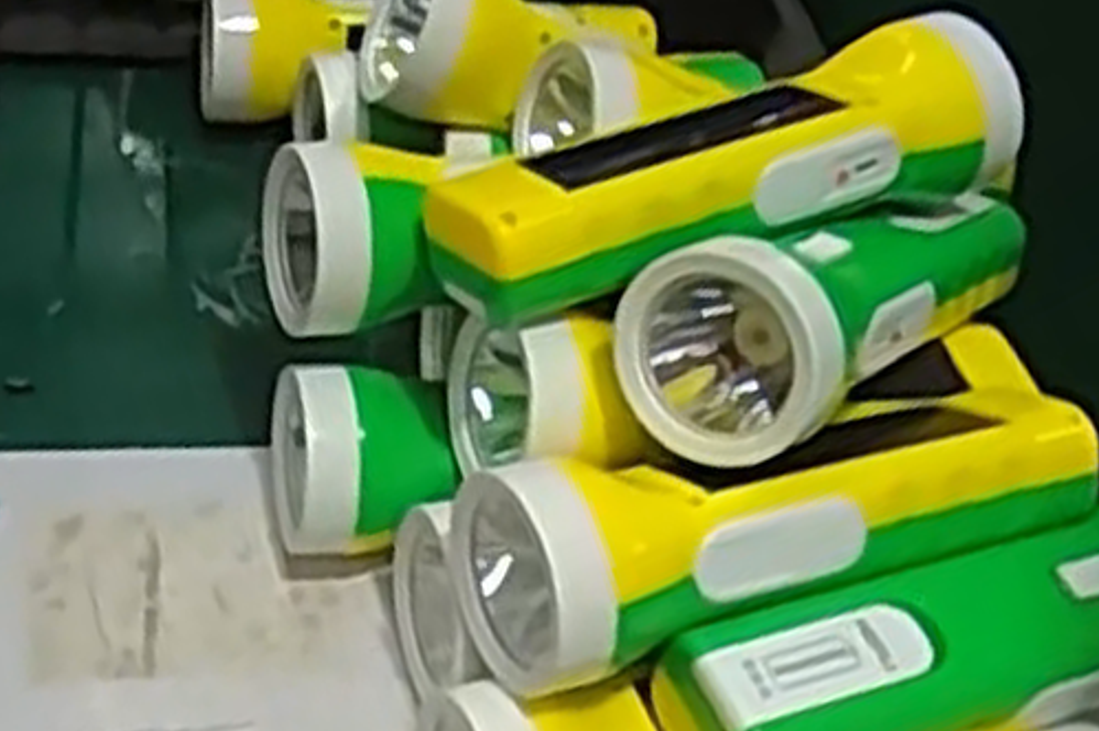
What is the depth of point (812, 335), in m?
0.428
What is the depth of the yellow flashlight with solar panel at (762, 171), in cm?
46.4
